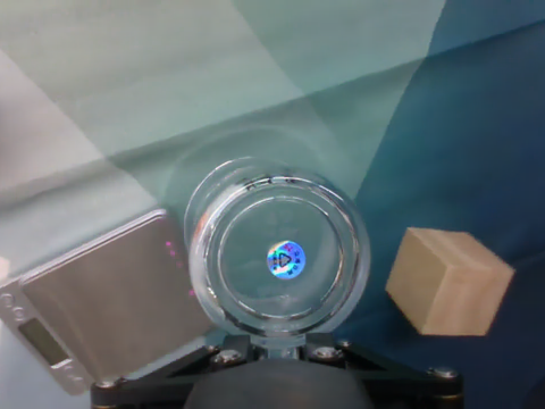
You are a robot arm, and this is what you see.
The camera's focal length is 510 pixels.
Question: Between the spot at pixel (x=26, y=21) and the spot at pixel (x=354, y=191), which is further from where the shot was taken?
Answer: the spot at pixel (x=354, y=191)

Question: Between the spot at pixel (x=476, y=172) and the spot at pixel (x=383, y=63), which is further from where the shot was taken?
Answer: the spot at pixel (x=476, y=172)

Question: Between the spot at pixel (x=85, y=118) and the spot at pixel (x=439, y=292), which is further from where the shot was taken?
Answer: the spot at pixel (x=439, y=292)

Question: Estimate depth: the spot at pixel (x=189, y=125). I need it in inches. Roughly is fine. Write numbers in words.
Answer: thirteen inches

